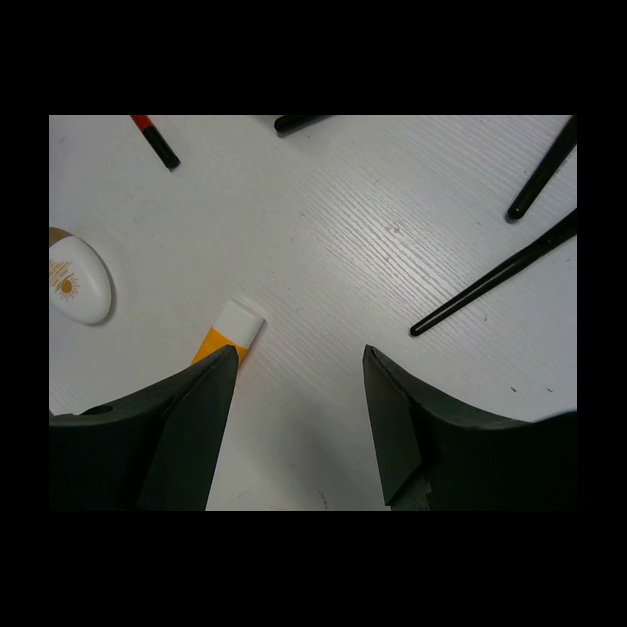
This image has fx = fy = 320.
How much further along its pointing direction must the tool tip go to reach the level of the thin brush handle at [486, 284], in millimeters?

76 millimetres

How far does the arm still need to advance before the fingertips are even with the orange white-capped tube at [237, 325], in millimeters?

71 millimetres

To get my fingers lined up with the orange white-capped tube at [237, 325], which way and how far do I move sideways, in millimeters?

left 53 millimetres

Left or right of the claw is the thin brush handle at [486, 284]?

right

